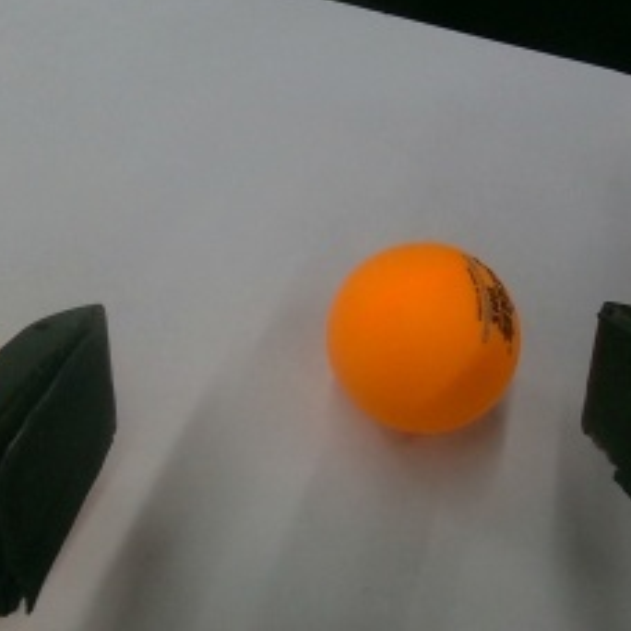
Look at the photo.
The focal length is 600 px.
Sliding the camera sideways to centre the orange ball, which way should it move, left or right? Format: JSON -> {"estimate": "right"}
To move the orange ball closer to the middle of the picture, which way would it have to go, right or left? Format: JSON -> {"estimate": "left"}
